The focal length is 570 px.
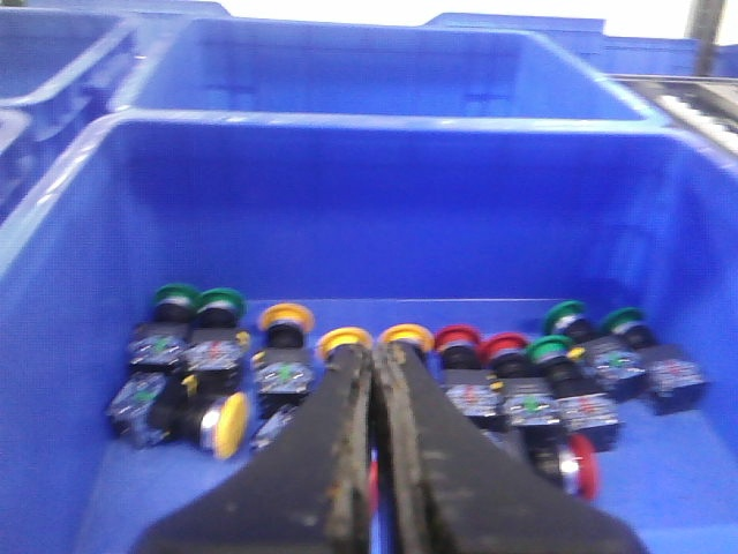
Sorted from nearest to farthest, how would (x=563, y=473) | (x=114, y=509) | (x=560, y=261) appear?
(x=114, y=509) < (x=563, y=473) < (x=560, y=261)

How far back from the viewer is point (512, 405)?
0.37 m

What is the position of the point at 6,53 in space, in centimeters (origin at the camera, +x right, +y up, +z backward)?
(-39.6, 21.8, -62.5)

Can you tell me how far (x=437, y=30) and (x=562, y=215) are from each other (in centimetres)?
32.1

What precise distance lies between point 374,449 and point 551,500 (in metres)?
0.06

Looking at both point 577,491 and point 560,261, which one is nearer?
point 577,491

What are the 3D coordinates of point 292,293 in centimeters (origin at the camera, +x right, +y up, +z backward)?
(-6.4, -3.3, -46.8)

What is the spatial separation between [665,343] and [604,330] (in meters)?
0.04

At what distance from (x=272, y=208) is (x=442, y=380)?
0.17 m

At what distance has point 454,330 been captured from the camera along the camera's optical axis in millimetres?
414

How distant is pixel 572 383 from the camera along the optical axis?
386mm

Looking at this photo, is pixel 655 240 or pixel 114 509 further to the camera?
pixel 655 240

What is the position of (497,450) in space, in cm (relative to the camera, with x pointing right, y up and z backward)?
(1.7, -2.6, -7.5)

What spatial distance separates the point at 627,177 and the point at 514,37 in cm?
31.1

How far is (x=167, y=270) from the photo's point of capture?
435 millimetres

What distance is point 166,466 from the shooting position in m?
0.34

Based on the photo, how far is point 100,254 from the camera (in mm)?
342

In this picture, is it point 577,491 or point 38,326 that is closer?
point 38,326

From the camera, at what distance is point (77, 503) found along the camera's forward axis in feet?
0.98

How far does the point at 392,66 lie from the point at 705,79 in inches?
27.94

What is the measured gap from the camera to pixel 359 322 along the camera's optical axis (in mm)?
459

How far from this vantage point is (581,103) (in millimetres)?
560

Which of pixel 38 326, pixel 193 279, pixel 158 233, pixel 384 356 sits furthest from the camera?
pixel 193 279
